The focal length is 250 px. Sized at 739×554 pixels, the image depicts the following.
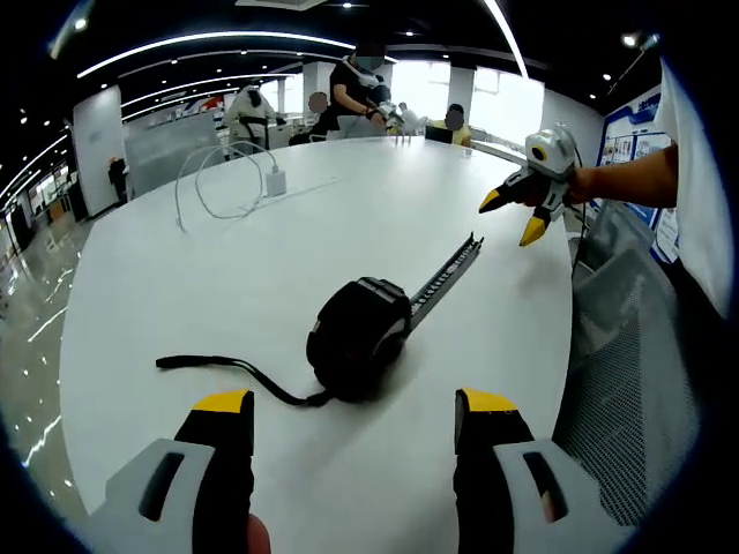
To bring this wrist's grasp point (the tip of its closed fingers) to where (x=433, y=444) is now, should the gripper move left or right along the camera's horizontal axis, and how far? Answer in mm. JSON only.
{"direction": "right", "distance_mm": 53}

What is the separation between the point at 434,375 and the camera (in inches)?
8.17

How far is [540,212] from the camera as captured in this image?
28.4 cm

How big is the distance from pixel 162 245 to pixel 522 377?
599mm

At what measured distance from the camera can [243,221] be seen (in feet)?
1.370

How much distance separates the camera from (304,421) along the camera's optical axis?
0.546ft

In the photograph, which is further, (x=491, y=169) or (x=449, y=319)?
(x=491, y=169)

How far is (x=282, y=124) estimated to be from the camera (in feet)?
8.419

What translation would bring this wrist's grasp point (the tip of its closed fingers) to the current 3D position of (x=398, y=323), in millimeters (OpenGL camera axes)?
(21, 28, -51)

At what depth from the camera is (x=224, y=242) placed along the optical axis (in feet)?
1.172

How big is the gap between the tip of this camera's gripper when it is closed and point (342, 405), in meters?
0.081

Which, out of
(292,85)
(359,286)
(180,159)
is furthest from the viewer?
(292,85)

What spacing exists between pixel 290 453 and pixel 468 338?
0.205 meters

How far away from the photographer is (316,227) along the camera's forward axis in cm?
40.3

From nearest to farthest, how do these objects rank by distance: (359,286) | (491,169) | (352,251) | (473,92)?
(359,286)
(352,251)
(491,169)
(473,92)

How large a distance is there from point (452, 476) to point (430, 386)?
0.284 ft

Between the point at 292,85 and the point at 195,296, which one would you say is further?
the point at 292,85

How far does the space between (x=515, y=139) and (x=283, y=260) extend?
222.90 inches

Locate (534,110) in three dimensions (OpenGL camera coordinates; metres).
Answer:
(3.538, 3.525, -3.176)

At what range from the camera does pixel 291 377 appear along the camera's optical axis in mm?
198

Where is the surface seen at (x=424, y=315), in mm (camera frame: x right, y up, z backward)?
(67, -39, -263)

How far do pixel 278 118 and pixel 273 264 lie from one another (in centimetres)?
310.2

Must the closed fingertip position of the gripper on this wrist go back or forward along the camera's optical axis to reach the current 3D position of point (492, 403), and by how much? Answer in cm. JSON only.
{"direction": "back", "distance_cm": 2.6}

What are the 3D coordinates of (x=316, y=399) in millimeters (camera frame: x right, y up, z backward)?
(-37, -95, -175)

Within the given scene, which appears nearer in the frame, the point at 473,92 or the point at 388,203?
the point at 388,203

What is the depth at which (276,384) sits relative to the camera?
0.177 metres

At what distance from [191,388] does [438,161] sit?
1138 millimetres
